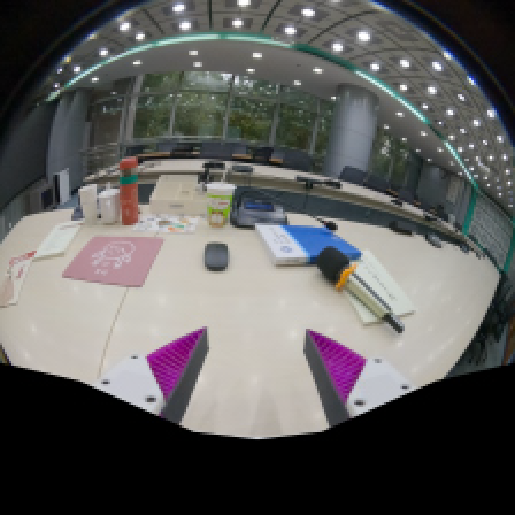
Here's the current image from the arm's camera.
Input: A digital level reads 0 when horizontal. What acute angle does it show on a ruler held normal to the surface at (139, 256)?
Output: 90 deg.
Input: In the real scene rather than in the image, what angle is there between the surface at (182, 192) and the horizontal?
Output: 30 deg.
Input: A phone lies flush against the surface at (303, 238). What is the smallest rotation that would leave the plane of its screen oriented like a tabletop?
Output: 3 deg.
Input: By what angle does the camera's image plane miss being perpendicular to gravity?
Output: 58 deg.
